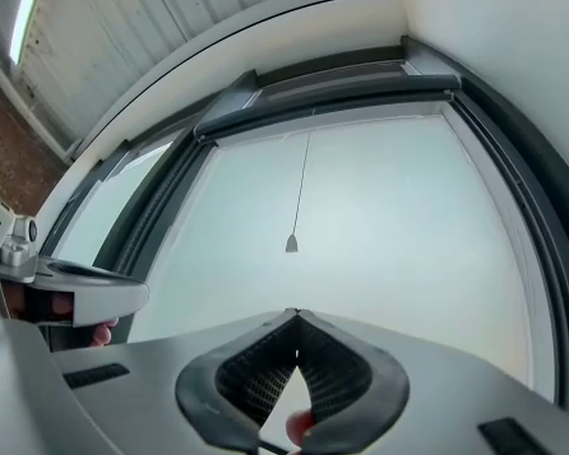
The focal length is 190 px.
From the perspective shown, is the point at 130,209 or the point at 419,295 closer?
the point at 419,295

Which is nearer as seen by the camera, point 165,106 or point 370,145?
point 370,145

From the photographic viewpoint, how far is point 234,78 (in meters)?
1.033

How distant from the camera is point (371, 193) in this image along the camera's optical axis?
344mm

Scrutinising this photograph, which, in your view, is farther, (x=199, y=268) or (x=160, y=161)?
(x=160, y=161)

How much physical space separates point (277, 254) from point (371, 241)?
0.546 feet

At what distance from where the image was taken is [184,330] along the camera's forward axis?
0.329 m

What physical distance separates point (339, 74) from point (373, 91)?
0.669m

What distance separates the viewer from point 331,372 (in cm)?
7.9

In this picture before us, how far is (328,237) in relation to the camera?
0.329 metres

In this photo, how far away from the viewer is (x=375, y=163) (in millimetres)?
379

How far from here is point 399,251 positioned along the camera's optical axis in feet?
0.882

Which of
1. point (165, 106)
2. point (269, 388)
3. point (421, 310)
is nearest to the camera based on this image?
point (269, 388)

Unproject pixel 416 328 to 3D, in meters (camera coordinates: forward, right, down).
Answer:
(0.207, 0.172, 0.137)

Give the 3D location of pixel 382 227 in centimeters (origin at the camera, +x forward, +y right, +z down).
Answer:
(30.1, 16.5, 0.1)

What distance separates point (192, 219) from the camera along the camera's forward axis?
0.499 meters

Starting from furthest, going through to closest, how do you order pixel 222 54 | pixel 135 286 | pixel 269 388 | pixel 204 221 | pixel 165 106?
pixel 165 106, pixel 222 54, pixel 204 221, pixel 135 286, pixel 269 388

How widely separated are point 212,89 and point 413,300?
5.085ft

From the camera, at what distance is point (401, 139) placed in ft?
1.281

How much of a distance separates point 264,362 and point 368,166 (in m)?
0.408

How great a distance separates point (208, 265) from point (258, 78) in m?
1.170

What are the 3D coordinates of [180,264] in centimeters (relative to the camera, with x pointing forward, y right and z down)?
(42.4, -24.5, 8.9)

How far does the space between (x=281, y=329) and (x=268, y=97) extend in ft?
3.829
